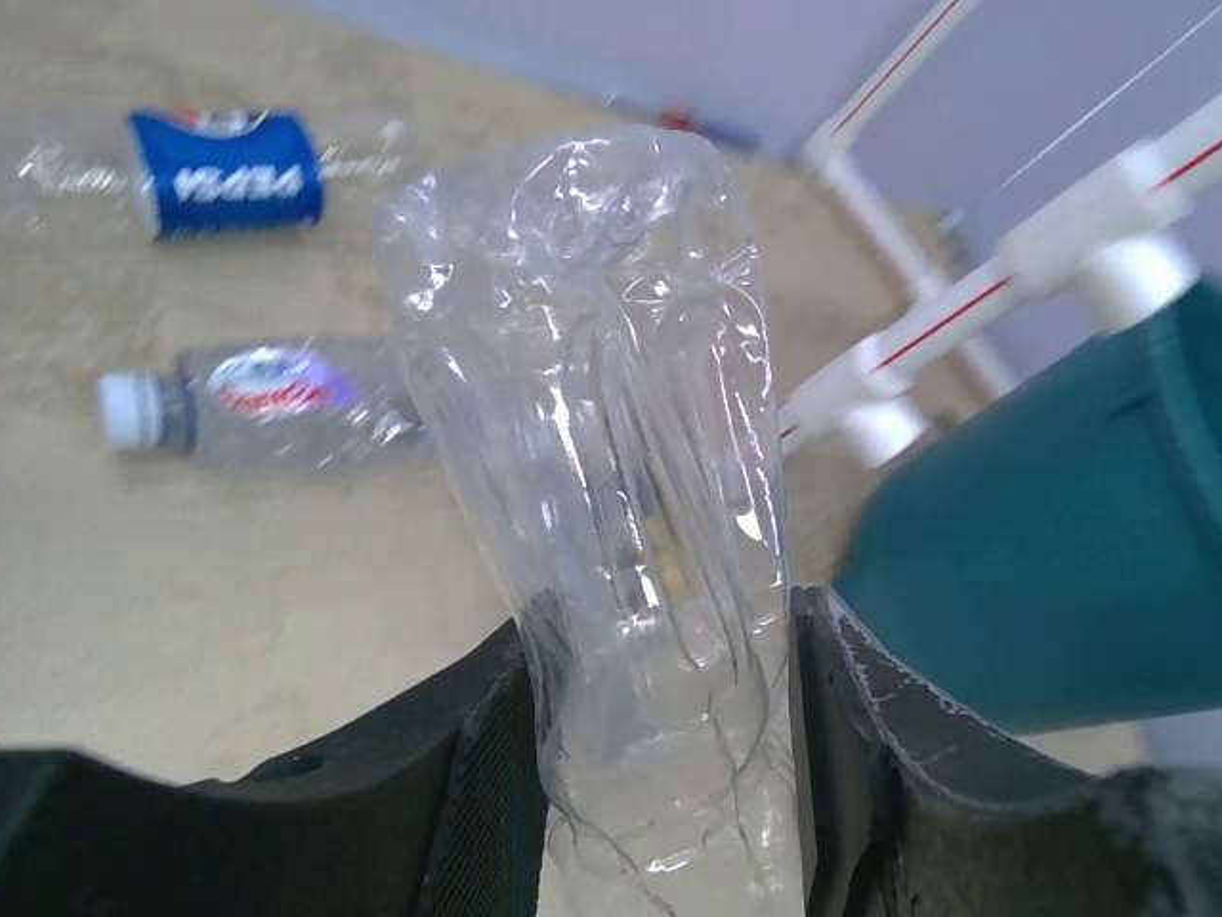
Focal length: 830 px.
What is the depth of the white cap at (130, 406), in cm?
34.9
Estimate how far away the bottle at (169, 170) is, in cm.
38.2
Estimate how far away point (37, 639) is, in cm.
32.1
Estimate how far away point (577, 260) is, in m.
0.104
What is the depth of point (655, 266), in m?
0.104
